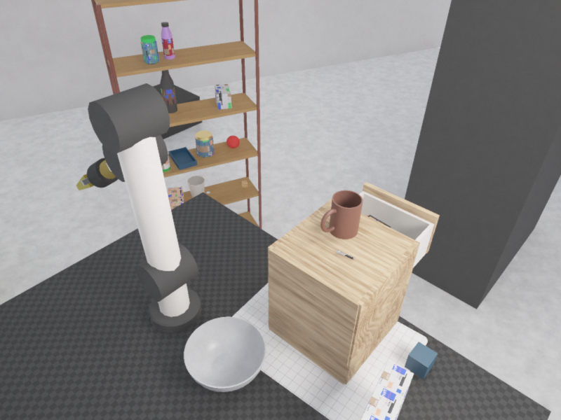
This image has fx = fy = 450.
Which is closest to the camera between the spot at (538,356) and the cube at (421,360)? the cube at (421,360)
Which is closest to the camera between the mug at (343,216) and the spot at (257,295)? the mug at (343,216)
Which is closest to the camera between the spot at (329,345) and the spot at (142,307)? the spot at (329,345)
